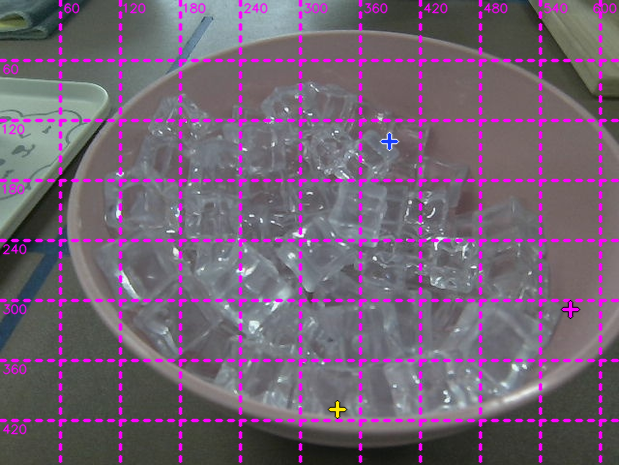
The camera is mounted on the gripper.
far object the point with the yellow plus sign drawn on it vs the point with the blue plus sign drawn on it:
the point with the blue plus sign drawn on it
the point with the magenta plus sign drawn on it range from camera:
16.1cm
